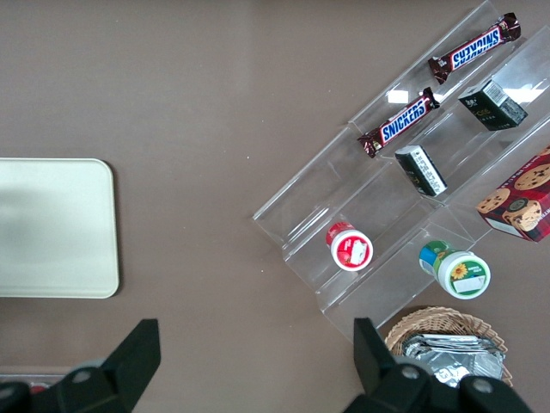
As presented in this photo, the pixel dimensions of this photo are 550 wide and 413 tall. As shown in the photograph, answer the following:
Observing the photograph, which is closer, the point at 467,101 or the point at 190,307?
the point at 467,101

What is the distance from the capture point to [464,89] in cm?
52.4

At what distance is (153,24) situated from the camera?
1.835 feet

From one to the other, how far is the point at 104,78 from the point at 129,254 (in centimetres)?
30.4

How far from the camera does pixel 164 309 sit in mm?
632

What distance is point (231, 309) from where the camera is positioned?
627 millimetres

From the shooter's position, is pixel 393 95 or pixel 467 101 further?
pixel 393 95

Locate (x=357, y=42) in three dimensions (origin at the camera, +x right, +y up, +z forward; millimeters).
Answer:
(127, 263, 559)

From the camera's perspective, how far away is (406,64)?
56.3 cm

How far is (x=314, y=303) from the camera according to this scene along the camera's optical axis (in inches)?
24.41

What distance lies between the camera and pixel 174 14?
55.7 cm

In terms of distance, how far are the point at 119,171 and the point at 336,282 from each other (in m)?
0.416

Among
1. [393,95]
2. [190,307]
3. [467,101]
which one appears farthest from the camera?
[190,307]

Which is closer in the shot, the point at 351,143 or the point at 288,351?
the point at 351,143

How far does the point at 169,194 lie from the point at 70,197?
17.4 cm

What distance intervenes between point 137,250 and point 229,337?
23.2cm

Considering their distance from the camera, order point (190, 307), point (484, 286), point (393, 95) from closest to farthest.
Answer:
point (484, 286) → point (393, 95) → point (190, 307)

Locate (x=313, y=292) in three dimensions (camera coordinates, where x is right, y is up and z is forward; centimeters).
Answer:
(5.9, -15.9, 61.5)

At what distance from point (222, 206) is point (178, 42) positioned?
0.915ft

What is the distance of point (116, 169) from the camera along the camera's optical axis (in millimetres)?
594

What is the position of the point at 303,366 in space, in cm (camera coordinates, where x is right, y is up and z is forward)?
(4.4, -30.4, 64.3)

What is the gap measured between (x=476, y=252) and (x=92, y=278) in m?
0.686

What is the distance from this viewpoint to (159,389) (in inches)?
26.14
